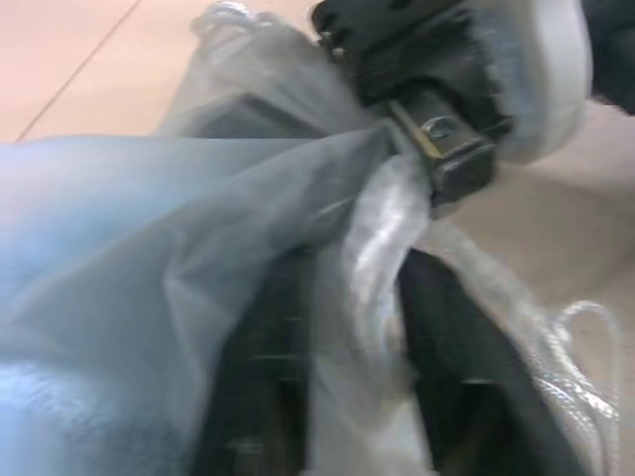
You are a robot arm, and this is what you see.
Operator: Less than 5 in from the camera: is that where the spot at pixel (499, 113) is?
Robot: yep
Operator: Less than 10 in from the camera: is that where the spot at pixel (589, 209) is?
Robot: yep
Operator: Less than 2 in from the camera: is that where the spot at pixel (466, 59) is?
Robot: nope
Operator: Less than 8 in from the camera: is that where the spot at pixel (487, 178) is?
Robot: yep
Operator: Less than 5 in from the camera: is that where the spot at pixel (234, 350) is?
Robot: yep
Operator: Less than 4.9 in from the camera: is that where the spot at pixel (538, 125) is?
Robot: yep
